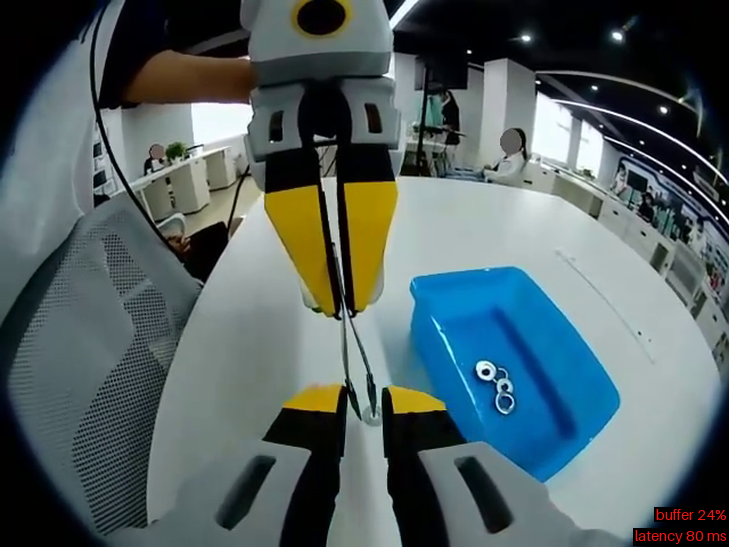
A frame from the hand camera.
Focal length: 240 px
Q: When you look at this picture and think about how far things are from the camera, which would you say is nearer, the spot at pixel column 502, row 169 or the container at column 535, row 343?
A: container at column 535, row 343
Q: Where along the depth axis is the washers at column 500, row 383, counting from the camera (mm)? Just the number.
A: 155
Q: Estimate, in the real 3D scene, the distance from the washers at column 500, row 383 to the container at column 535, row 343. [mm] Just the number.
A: 57
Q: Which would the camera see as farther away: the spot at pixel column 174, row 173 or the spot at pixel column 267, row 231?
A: spot at pixel column 174, row 173
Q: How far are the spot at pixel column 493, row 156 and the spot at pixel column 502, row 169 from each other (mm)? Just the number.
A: 2170
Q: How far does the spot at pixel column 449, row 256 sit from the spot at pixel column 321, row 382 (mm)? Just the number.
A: 232
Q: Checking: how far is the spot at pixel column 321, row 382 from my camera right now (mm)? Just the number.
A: 165
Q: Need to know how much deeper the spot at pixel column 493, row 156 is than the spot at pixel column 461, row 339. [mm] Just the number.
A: 3053
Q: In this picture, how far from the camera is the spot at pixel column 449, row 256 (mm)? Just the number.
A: 312
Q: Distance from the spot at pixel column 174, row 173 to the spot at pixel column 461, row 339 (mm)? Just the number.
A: 3575
